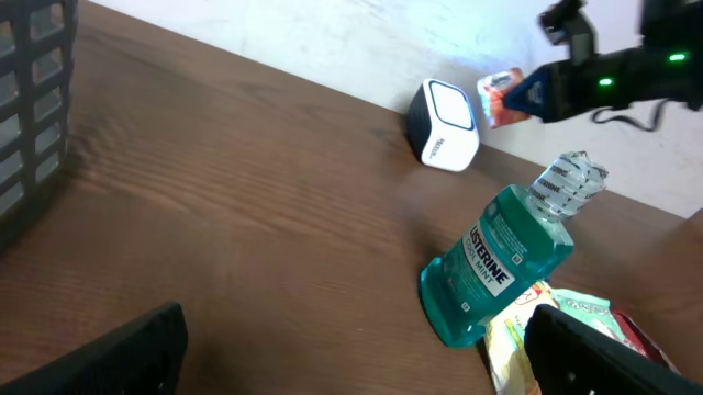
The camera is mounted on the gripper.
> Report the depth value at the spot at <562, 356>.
Around 8.0 cm.
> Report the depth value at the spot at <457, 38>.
Around 56.1 cm.
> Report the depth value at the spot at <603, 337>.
Around 7.3 cm.
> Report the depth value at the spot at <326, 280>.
Around 30.2 cm.
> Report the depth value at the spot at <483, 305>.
Around 26.6 cm.
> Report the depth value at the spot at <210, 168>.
Around 34.4 cm.
